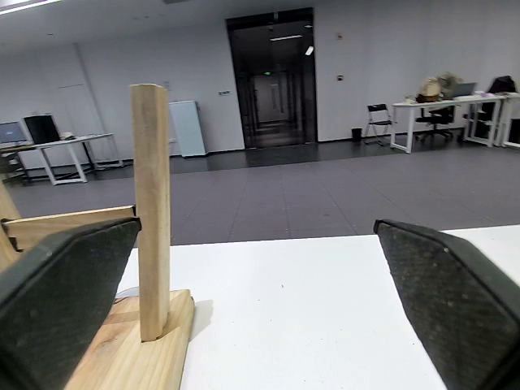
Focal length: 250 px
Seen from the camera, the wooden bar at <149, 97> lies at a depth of 19 centimeters.
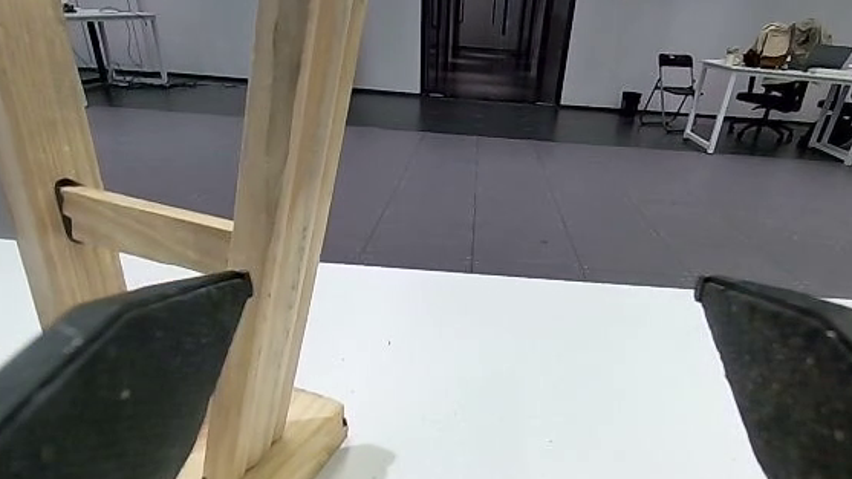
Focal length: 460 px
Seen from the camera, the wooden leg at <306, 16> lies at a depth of 17 centimeters.
